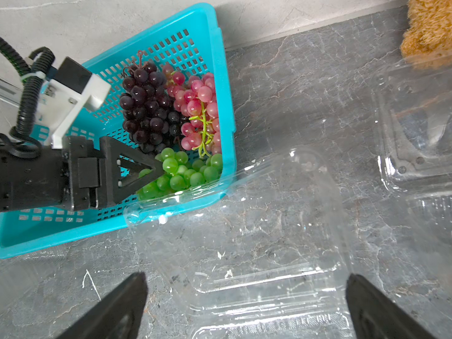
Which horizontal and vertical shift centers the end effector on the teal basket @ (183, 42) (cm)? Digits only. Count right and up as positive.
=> [-10.2, +10.3]
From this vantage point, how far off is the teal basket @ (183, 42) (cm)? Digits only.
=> 31.1
